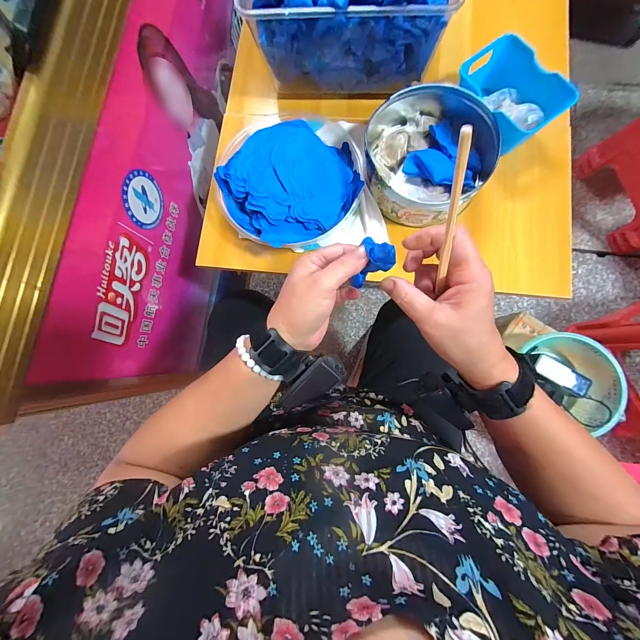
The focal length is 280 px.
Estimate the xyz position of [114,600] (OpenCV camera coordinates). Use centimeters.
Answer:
(-11.4, 15.5, 15.6)

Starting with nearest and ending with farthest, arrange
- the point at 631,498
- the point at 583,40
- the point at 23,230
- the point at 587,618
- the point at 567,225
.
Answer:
the point at 587,618
the point at 631,498
the point at 23,230
the point at 567,225
the point at 583,40

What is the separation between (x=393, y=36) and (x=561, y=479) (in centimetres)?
56.8

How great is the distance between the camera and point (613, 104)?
92.2 cm

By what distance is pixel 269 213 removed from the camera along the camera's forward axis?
43.5 centimetres

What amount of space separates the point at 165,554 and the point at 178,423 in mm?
110

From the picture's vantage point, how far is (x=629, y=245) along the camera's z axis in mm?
819

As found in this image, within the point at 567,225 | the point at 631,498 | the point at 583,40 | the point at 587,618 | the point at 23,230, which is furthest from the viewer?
the point at 583,40

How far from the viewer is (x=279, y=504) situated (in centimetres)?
19.1

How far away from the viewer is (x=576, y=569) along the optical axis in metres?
0.182

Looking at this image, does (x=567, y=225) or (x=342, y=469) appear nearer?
(x=342, y=469)

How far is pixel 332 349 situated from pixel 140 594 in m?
0.795

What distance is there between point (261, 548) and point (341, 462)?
8.7 cm

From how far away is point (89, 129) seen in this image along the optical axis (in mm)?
347

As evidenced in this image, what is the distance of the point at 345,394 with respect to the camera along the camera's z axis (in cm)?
41.1

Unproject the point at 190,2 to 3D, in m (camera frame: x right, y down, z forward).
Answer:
(-0.242, -0.593, 0.527)

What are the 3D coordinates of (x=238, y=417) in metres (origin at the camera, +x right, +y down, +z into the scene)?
(-0.085, 0.102, 0.294)

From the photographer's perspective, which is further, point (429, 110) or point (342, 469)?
point (429, 110)

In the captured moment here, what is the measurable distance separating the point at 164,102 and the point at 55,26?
0.197m

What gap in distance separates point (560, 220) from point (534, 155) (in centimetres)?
11.9

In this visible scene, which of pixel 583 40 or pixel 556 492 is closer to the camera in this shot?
pixel 556 492

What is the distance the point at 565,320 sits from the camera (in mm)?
862

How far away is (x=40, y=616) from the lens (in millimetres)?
140
